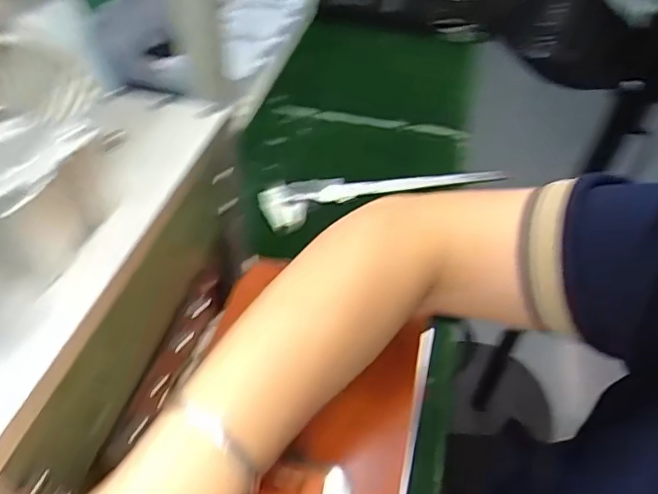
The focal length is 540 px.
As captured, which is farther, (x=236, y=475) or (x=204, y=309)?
(x=204, y=309)

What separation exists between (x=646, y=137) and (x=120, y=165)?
25.49 inches

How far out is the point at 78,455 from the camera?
23.3cm

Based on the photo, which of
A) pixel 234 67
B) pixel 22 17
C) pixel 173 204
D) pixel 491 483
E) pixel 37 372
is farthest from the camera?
pixel 234 67

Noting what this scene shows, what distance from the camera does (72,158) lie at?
0.707 ft

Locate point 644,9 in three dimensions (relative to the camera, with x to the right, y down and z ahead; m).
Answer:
(0.311, -0.234, 0.529)

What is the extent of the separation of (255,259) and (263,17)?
690 millimetres

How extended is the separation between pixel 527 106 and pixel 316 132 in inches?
11.06

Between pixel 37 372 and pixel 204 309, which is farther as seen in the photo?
pixel 204 309

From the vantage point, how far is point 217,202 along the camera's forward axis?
1.111ft

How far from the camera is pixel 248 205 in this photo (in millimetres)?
600

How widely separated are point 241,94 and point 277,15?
24.3cm

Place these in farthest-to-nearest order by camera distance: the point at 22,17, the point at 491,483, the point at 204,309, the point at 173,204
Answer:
the point at 491,483
the point at 22,17
the point at 204,309
the point at 173,204

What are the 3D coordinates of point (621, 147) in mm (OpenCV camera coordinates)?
(375, -128, 689)

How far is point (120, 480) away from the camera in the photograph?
0.682 feet

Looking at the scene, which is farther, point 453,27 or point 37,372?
point 453,27

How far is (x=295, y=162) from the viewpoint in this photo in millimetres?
713

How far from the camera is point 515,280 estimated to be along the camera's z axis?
282 millimetres

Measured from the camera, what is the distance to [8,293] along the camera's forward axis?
0.215 metres

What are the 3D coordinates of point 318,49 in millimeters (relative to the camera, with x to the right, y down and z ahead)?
(-18, -352, 954)

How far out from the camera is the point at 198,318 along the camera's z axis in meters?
0.336

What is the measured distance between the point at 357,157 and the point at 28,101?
0.417 metres

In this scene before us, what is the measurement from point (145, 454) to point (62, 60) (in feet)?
1.244
